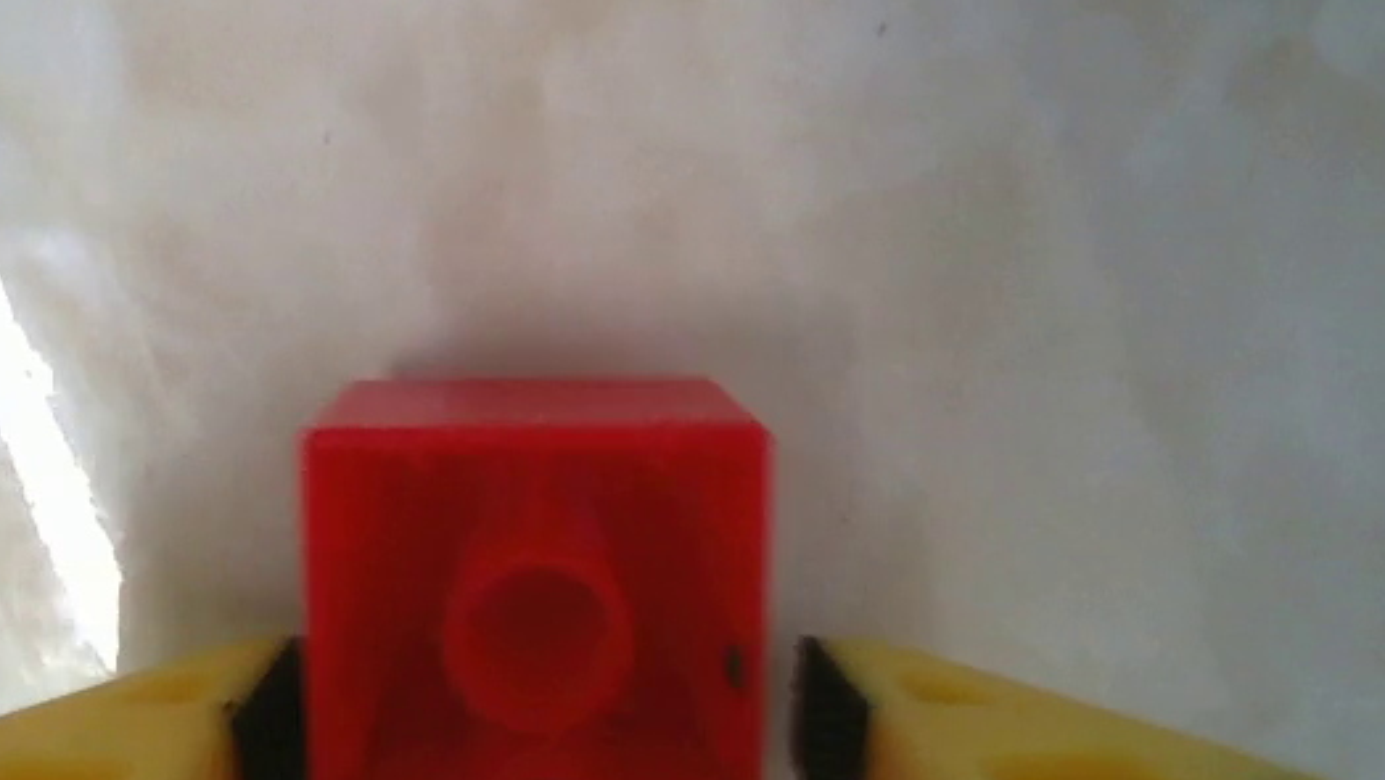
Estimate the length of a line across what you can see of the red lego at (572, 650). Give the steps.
Actual size: about 3.4 cm
Endpoints: (310, 650), (765, 650)
Size in the image = 765 - 310 = 455 px
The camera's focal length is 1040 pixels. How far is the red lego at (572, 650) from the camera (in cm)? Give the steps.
Distance from the camera = focal length * actual size / size in the image = 1040 * 3.4 / 455 = 7.8 cm
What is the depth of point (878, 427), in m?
0.094
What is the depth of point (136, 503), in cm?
9.2
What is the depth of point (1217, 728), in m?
0.099
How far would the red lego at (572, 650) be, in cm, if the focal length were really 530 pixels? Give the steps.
Distance from the camera = focal length * actual size / size in the image = 530 * 3.4 / 455 = 4.0 cm
